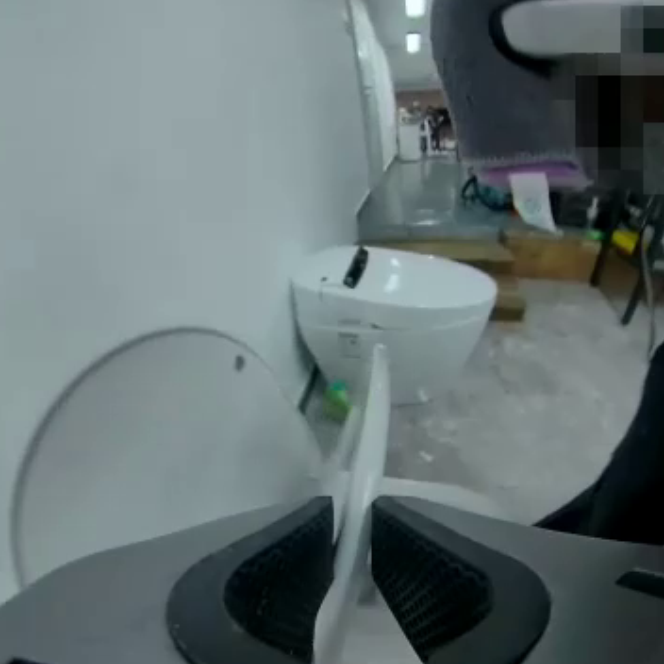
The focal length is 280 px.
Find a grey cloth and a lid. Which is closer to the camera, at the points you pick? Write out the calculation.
Grey cloth: pixel (540, 134), depth ≈ 9.3 cm
Lid: pixel (395, 287), depth ≈ 82.0 cm
Compare the depths: 9.3 < 82.0
Answer: grey cloth
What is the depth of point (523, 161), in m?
0.103
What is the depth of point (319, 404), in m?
1.044
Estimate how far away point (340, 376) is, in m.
0.993
